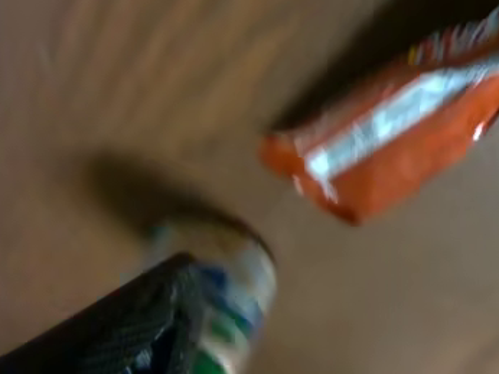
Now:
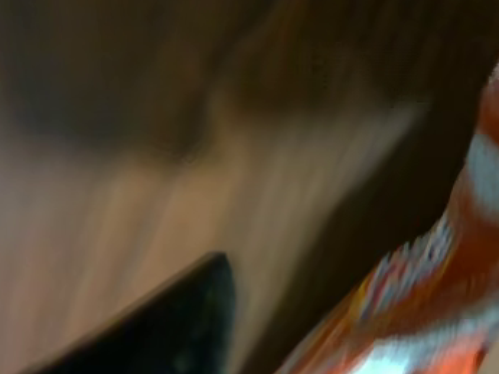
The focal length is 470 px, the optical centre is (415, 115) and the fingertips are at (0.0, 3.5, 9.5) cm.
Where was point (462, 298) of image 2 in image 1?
out of view
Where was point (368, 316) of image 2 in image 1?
[418, 63]
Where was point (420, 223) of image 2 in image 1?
[475, 12]
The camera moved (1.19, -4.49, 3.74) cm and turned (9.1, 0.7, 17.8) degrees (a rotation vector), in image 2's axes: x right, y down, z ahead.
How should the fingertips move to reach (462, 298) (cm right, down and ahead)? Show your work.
Same point in image 1: out of view, so can't triangulate
Depth ≈ 9.4 cm
Right of the camera = (x - centre x) * depth / focal length = (462 - 415) * 9.4 / 470 = 0.9 cm
Down from the camera = (y - centre y) * depth / focal length = (298 - 115) * 9.4 / 470 = 3.7 cm
From the fingertips = (right, down, depth) - fingertips = (0.9, 3.7, 9.4) - (0.0, 3.5, 9.5) = (0.9, 0.2, -0.1) cm
Between the fingers? yes
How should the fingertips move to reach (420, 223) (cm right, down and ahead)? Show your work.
Same point in image 1: (475, 12)
Lens distortion: small
Corrected for the turn = (475, 12) rotated by (-9.1, -0.7, -17.8) degrees = (446, 75)
Parallax in y = 75 - 223 = -148 px
Pixels from centre = 75 - 115 = -40 px
Depth = (focal length * move down - pixels from centre * move ahead) / parallax = (470 * (-4.49) - (-40) * 3.74) / (-148) = (-2110.3 - (-149.6)) / (-148) = -1960.7 / (-148) = 13.2 cm
Right of the camera = (x - centre x) * depth / focal length = (420 - 415) * 13.2 / 470 = 0.1 cm
Down from the camera = (y - centre y) * depth / focal length = (223 - 115) * 13.2 / 470 = 3.0 cm
From the fingertips = (right, down, depth) - fingertips = (0.1, 3.0, 13.2) - (0.0, 3.5, 9.5) = (0.1, -0.5, 3.7) cm
Between the fingers? no
